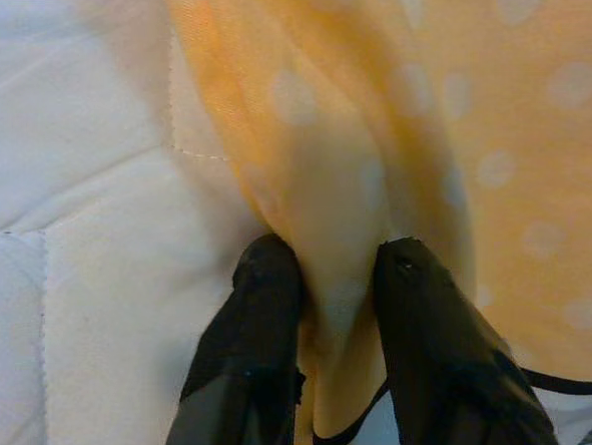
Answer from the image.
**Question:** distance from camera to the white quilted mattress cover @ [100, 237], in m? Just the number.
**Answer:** 0.093

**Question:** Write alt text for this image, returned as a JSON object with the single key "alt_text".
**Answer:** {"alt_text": "Close-up of two black gripper fingers on either side of a fold of yellow-orange polka-dot fabric, over white stitched bedding."}

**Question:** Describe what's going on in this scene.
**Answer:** Two black gripper fingers reach in from the bottom of the photo, with a fold of yellow-orange fabric between them. The fabric has pale polka dots and a black edge. It lies over a white, stitched surface that looks like quilted bedding.

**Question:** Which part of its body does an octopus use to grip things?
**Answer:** An octopus grips things with the suckers on its arms.

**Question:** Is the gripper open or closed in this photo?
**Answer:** Partly open, with fabric between its fingers

